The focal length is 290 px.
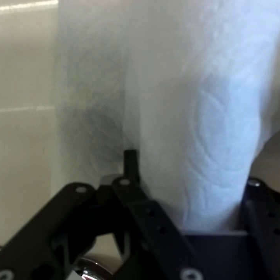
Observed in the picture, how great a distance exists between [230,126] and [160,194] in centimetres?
4.2

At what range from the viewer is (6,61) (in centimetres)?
15.7

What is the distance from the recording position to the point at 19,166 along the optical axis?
20.0 cm

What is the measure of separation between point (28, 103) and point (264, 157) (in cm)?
15.1

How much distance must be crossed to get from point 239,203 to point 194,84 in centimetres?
5.1

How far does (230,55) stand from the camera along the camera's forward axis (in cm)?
11.6

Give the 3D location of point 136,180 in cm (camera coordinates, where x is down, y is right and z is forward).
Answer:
(1.9, -0.2, 13.3)

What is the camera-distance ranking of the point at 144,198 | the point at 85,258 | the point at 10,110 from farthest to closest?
the point at 85,258, the point at 10,110, the point at 144,198

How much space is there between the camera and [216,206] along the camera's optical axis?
122 millimetres

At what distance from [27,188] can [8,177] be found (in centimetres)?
1.6

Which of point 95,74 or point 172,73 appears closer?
point 172,73

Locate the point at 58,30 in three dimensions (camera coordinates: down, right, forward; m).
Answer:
(-0.057, -0.043, 0.146)

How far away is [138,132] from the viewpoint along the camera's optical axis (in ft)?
0.518

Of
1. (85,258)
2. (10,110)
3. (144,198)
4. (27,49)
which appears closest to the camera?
(144,198)

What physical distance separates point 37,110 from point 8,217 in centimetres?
11.2

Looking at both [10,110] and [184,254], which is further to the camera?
[10,110]

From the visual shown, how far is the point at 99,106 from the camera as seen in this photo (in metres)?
0.165

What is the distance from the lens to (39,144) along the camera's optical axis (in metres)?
0.188

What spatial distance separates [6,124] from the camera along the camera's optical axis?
0.591 ft

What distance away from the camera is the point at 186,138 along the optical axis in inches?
4.83

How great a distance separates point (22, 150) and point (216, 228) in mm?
136

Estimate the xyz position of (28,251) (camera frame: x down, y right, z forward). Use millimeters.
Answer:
(33, -33, 83)
